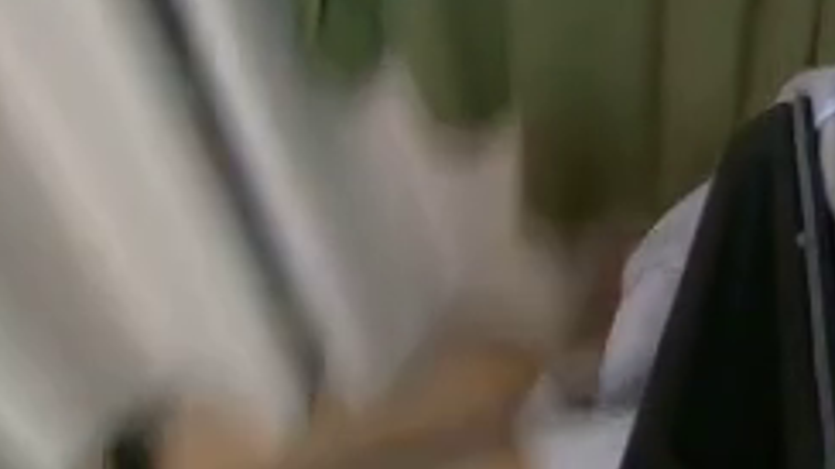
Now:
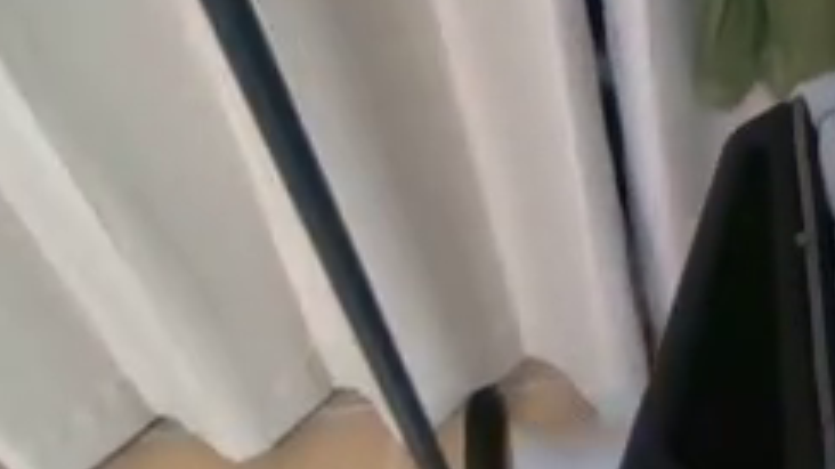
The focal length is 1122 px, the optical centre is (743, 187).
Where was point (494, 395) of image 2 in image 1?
[136, 433]
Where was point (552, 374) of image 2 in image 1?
[204, 389]
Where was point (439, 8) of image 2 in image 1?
out of view
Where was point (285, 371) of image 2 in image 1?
out of view
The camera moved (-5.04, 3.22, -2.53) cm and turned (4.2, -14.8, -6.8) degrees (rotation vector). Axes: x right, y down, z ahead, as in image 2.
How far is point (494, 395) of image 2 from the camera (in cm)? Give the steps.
Same point in image 1: (136, 433)
Lens distortion: small
Without the rotation = (136, 433) rotated by (-4.2, 14.8, 6.8) degrees = (438, 440)
Shift in x = 438 - 494 = -56 px
Pixels from centre = 438 - 743 = -305 px
Depth = (focal length × move right - pixels from centre × move ahead) / shift = (1122 × (-5.04) - (-305) × (-2.53)) / (-56) = (-5654.88 - 771.65) / (-56) = -6426.53 / (-56) = 114.8 cm
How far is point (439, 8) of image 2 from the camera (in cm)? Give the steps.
Same point in image 1: out of view, so can't triangulate
Depth ≈ 84.5 cm
